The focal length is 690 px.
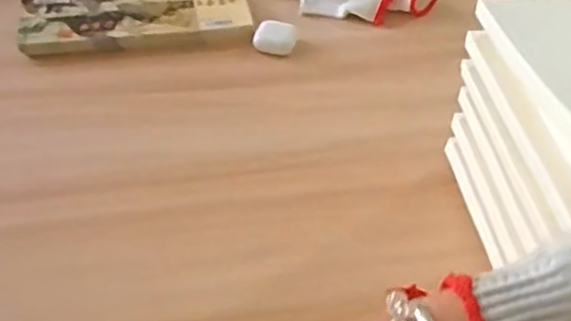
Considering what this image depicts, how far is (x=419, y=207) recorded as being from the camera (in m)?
0.655

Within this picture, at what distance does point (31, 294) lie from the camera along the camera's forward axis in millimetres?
575

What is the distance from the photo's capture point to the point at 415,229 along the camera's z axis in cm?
63.5

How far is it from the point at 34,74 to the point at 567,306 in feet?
2.105

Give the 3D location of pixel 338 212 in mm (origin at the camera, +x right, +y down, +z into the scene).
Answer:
(50, 50, 651)

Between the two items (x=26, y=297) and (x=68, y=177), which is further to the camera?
(x=68, y=177)

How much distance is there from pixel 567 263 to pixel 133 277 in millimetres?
394

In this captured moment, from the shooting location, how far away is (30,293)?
22.66 inches

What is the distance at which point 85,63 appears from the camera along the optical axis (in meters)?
0.779

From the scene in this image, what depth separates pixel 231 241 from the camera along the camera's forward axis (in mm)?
623

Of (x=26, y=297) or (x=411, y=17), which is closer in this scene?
(x=26, y=297)

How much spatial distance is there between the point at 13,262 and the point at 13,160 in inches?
5.15

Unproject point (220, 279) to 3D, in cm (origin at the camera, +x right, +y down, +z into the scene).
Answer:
(-5.6, 10.3, 59.7)

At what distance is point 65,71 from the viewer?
775 millimetres

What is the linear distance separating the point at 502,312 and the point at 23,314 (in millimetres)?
412

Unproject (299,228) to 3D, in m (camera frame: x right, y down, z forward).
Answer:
(0.013, 0.063, 0.637)

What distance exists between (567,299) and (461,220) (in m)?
0.356

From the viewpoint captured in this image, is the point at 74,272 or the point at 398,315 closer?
the point at 398,315

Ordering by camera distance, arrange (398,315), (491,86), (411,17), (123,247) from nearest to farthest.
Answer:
1. (398,315)
2. (491,86)
3. (123,247)
4. (411,17)

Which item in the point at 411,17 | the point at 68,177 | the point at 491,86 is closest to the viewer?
the point at 491,86

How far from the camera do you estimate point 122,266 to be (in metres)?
0.596

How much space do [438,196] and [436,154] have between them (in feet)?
0.179

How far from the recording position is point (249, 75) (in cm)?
77.8
